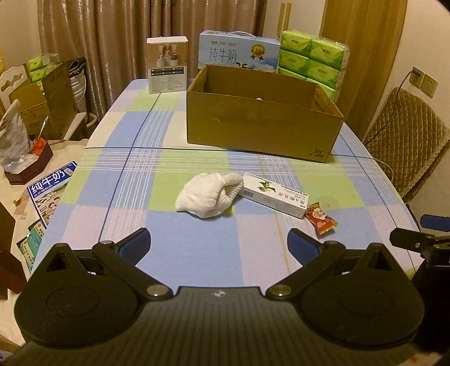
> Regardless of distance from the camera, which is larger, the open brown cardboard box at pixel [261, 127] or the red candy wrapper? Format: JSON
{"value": "open brown cardboard box"}
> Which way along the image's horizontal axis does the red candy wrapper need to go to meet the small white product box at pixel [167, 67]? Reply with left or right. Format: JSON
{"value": "left"}
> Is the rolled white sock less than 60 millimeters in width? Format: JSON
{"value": false}
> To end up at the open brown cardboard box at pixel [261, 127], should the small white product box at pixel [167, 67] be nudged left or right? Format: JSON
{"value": "right"}
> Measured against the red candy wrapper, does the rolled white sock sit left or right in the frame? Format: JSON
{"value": "left"}
